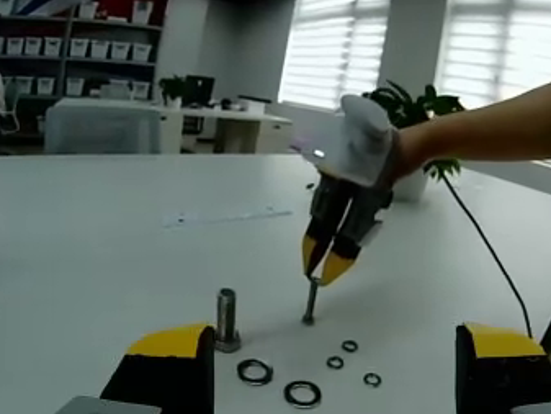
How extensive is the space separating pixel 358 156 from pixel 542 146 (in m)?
0.192

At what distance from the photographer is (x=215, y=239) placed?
59.3 centimetres

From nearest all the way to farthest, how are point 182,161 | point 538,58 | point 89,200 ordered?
point 89,200 < point 182,161 < point 538,58

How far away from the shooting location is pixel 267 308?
0.421 meters

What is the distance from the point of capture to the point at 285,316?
1.343 feet

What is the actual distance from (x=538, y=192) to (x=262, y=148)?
2.519 m

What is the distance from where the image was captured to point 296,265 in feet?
1.787

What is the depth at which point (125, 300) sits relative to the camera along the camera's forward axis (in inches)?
15.14

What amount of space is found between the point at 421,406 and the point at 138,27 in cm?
553.1

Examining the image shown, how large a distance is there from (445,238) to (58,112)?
1.238 metres

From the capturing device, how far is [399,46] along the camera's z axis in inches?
111.54

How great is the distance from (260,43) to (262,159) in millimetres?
4252

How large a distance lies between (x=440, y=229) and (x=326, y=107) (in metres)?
3.269

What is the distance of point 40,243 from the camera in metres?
0.457

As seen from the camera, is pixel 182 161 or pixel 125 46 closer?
pixel 182 161

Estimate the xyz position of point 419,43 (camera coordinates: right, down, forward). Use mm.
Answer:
(1256, -1456, 2651)

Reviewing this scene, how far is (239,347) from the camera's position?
13.58 inches

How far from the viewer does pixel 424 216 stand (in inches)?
35.24

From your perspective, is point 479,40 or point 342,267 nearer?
point 342,267

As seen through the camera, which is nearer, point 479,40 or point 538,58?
point 538,58

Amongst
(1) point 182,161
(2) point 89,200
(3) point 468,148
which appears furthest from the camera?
(1) point 182,161

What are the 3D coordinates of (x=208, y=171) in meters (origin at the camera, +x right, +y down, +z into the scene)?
(-0.203, -0.106, 1.031)

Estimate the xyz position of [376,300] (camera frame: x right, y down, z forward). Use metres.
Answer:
(0.141, 0.135, 0.468)
